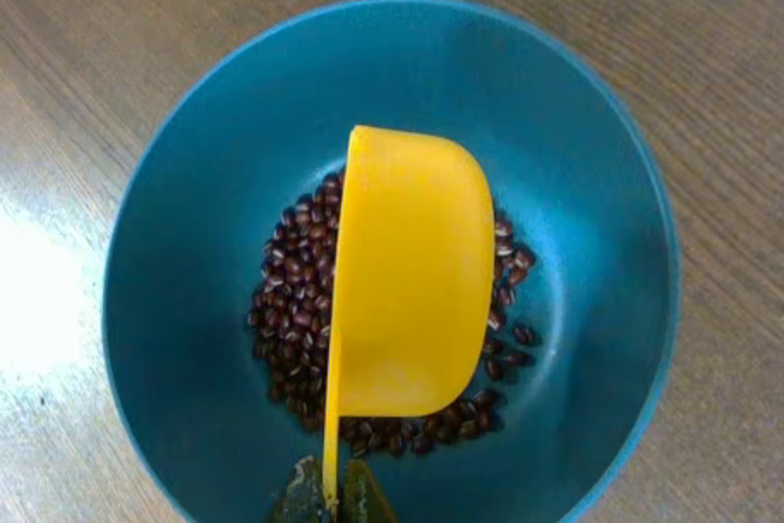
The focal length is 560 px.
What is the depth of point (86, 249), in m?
0.323
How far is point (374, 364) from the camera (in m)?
0.106
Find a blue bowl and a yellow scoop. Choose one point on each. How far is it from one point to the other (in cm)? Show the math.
Blue bowl: pixel (414, 62), depth ≈ 18.2 cm
Yellow scoop: pixel (417, 237), depth ≈ 10.7 cm
Gap in the image plane ≈ 6.4 cm
Depth gap = 18.2 - 10.7 = 7.5 cm
Straight-line distance = sqrt(gap in the image plane^2 + depth gap^2) = sqrt(6.4^2 + 7.5^2) = 9.9 cm
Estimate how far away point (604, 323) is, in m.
0.164
